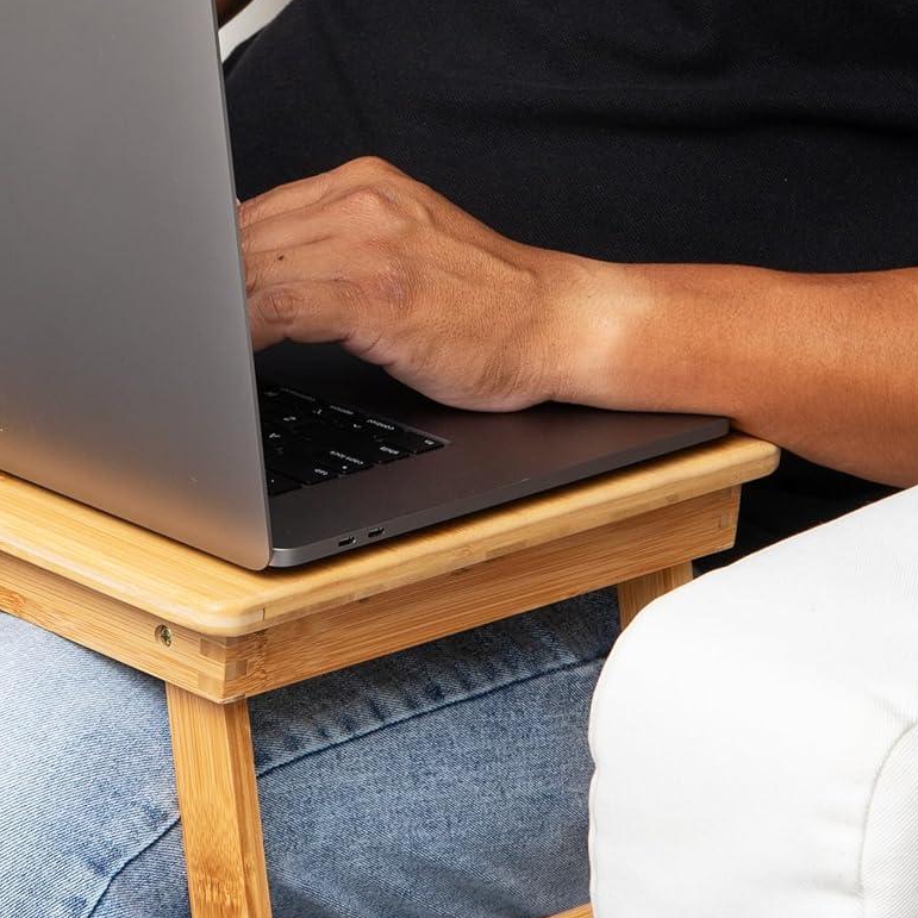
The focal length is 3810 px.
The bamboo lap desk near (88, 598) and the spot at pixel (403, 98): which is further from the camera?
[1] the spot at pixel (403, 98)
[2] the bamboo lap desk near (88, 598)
[1]
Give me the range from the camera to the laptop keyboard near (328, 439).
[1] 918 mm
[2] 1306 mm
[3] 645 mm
[2]
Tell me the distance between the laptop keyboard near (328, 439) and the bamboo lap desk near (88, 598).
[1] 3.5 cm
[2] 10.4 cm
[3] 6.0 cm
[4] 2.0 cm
[2]
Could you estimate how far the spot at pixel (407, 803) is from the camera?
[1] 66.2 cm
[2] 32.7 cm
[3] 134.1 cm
[3]
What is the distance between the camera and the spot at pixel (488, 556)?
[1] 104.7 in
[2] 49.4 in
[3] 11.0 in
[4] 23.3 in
[2]
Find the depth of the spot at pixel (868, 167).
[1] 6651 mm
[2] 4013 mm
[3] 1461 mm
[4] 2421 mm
[3]
